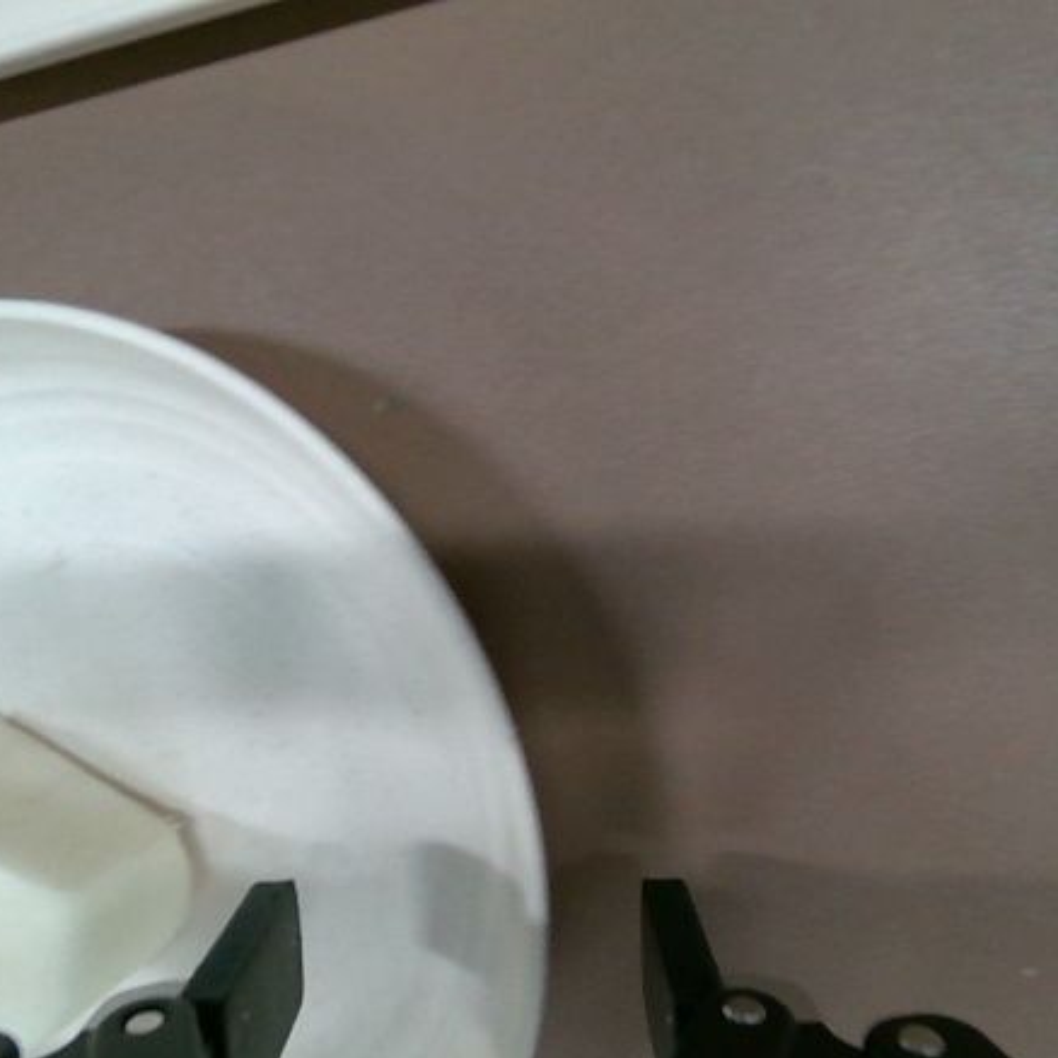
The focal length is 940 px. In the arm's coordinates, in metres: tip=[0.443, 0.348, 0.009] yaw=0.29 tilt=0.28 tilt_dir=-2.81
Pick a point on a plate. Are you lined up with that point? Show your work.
Plate: pixel (32, 513)
Spot straight below the gripper: (468, 923)
Error right in the picture ≈ -0.091 m
Error up in the picture ≈ 0.072 m
Picture right, in the arm's axes = (cos(yaw), sin(yaw)) = (cos(0.29), sin(0.29)) = (0.958, 0.286)
Picture up, in the arm's axes = (-sin(yaw), cos(yaw)) = (-0.286, 0.958)
Move = error right · picture right + error up · picture up = -0.091 · (0.958, 0.286) + 0.072 · (-0.286, 0.958) = (-0.108, 0.043) m
Goal = tip + move = (0.443, 0.348) + (-0.108, 0.043) = (0.335, 0.391) m
Distance to move = √((-0.108)² + 0.043²) = 0.116 m
Lined up (within 0.02 m)? 0.116 ≥ 0.02, so no
